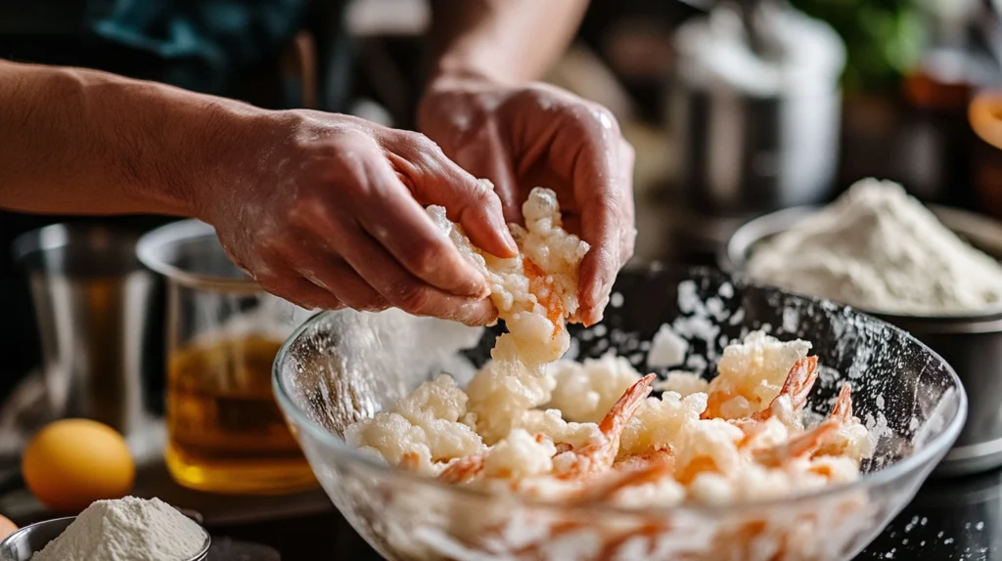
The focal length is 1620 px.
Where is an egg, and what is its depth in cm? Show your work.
Location: (77, 465)
Endpoints: (22, 468), (133, 462)
Size in the image = √((133 - 22)² + (468 - 462)²) = 111 px
Actual size ≈ 5.4 cm
Depth = focal length × actual size / size in the image = 1620 × 5.4 / 111 = 78.8 cm
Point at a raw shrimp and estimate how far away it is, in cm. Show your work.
Location: (609, 436)
Endpoints: (568, 478), (656, 376)
Size in the image = √((656 - 568)² + (478 - 376)²) = 135 px
Actual size ≈ 5.2 cm
Depth = focal length × actual size / size in the image = 1620 × 5.2 / 135 = 62.4 cm
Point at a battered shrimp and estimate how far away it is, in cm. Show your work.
Location: (530, 278)
Endpoints: (488, 182), (550, 360)
Size in the image = √((550 - 488)² + (360 - 182)²) = 188 px
Actual size ≈ 7.7 cm
Depth = focal length × actual size / size in the image = 1620 × 7.7 / 188 = 66.4 cm
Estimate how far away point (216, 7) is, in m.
0.989
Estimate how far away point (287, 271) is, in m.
0.632
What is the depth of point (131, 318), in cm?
92.4
